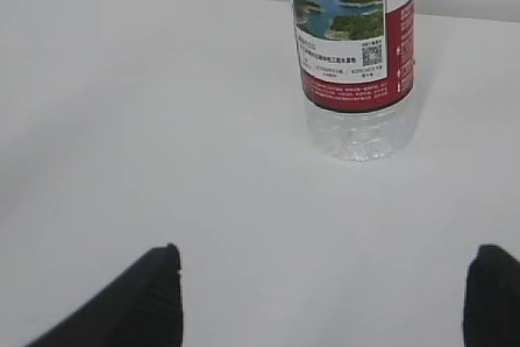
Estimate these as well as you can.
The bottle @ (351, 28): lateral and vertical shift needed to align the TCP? Right 1.9 centimeters, then up 1.3 centimeters.
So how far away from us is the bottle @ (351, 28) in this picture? Around 26.8 centimeters.
